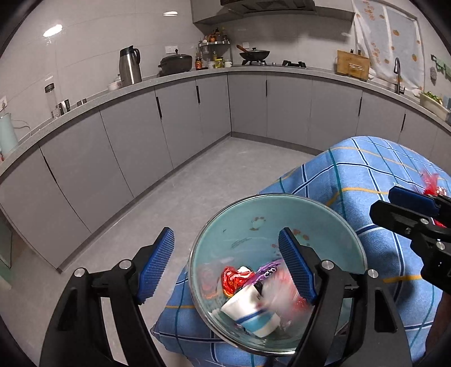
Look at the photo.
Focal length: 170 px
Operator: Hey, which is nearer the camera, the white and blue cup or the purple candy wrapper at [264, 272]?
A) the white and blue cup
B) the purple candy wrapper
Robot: A
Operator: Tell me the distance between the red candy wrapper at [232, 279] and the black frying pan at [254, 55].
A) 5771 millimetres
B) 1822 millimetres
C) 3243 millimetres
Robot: B
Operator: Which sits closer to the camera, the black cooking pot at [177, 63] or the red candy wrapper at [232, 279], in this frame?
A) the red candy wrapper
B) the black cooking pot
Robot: A
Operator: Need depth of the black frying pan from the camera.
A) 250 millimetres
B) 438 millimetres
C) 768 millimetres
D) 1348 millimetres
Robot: D
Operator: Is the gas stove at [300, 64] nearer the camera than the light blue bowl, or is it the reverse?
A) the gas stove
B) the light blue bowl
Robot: B
